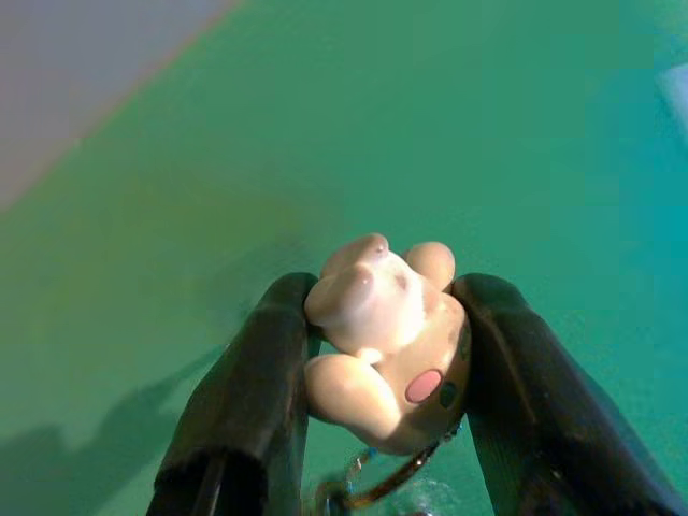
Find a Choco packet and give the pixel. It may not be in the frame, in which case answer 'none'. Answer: none
is there a cream figurine keychain here
(yes/no) Answer: Yes
Depth reading at the spot at (544, 270)? Round it. Answer: Around 6 inches.
